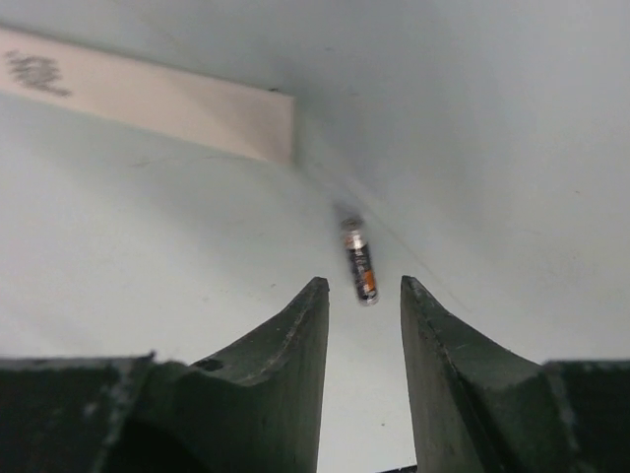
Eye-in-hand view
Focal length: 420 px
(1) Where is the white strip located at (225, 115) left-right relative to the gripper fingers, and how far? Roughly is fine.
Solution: 53 millimetres to the left.
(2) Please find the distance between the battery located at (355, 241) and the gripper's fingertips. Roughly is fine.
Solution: 36 millimetres.
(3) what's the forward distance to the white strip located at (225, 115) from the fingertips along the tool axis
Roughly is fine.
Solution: 57 millimetres.
